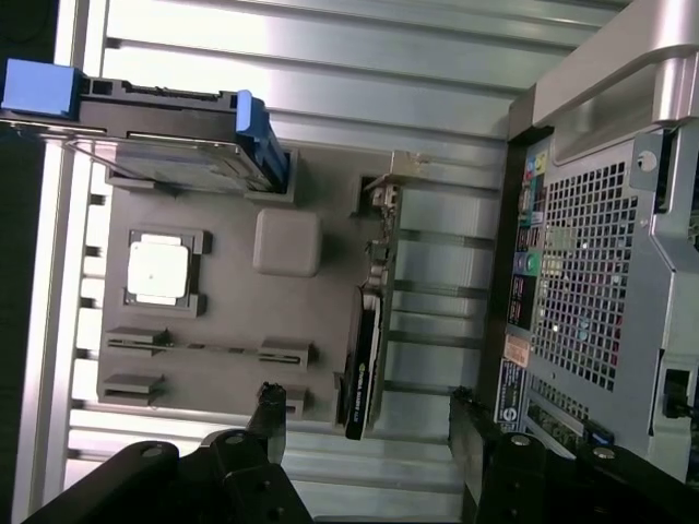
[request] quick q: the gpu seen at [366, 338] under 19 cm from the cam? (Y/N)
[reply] N.
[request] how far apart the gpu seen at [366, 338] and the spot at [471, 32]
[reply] Somewhere around 25.4 cm.
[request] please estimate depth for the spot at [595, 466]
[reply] Close to 9.6 cm.
